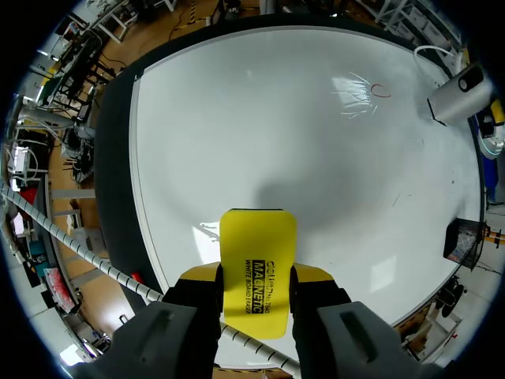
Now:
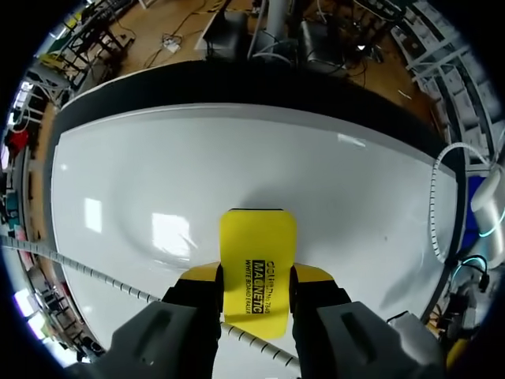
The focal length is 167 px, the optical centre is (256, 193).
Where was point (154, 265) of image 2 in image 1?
[344, 96]
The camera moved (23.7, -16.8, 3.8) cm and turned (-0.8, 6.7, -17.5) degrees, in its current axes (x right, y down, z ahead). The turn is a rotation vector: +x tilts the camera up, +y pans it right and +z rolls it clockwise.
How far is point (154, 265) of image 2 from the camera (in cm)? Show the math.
In image 1: (344, 96)
Lens distortion: too large to triangulate
Depth by eye ≈ 14.2 cm
